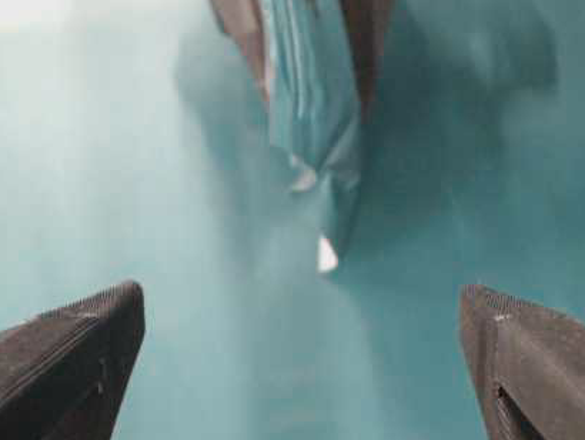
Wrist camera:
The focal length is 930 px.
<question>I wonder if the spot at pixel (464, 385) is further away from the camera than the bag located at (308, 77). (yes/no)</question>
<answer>yes</answer>
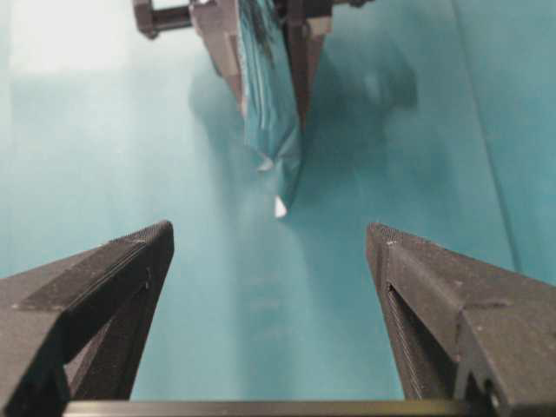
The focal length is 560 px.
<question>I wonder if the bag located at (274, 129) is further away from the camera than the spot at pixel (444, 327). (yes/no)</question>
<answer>yes</answer>
